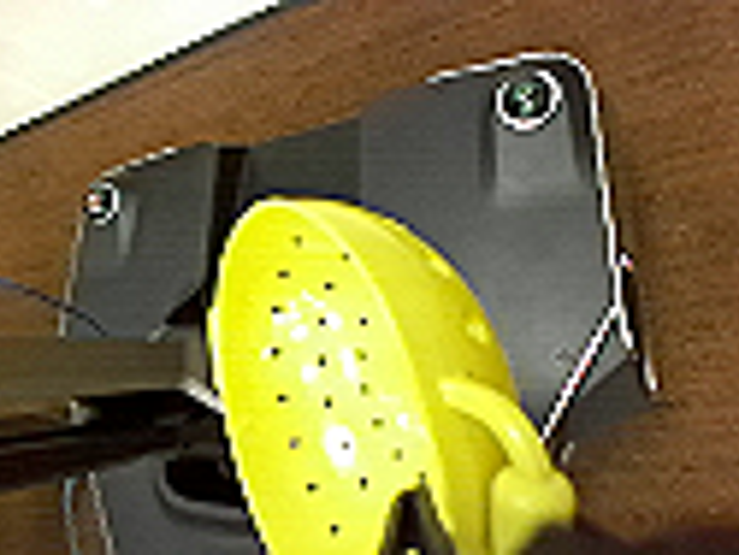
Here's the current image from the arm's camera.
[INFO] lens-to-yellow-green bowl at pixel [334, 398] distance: 8.5 in
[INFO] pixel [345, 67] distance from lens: 33.1 in
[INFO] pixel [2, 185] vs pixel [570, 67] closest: pixel [570, 67]
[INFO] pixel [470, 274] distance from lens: 18.1 in
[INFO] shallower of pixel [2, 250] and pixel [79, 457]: pixel [79, 457]
